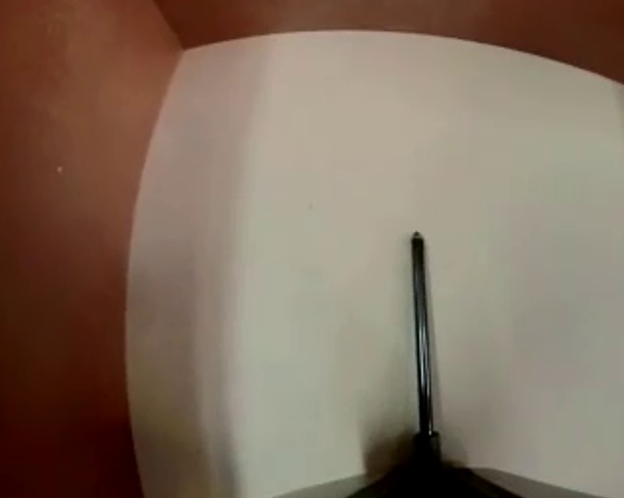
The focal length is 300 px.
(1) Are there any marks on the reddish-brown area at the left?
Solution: Yes, there is a tiny pale speck on it.
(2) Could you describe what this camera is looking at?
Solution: The view is mostly a plain, pale surface with reddish-brown areas along the left and top. A thin, dark, shiny rod with a pointed tip reaches up from a black shape at the bottom. The scene is otherwise quite bare.
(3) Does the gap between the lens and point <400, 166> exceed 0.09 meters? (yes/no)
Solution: Yes
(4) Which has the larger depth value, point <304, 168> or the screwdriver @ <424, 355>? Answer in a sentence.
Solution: Point <304, 168> is farther.
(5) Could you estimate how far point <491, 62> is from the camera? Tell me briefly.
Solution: Depth: 0.122 meters.
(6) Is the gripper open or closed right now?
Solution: Can't tell from this view
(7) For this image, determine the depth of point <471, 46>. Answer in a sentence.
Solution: I'd estimate 0.127 meters.
